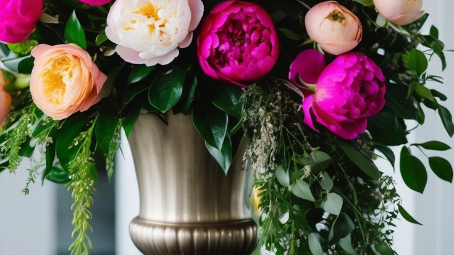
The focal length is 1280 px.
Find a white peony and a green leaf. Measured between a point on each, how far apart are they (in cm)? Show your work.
White peony: pixel (154, 20), depth ≈ 130.1 cm
Green leaf: pixel (412, 170), depth ≈ 138.5 cm
Offset across the image ≈ 32.1 cm
Depth offset = 138.5 − 130.1 = 8.4 cm
Distance = √(offset across the image² + depth offset²) = √(32.1² + 8.4²) = 33.2 cm
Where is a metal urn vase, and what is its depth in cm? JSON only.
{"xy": [192, 225], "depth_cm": 143.2}
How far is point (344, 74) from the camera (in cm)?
128.4
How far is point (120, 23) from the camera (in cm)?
130.5
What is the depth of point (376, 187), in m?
1.348
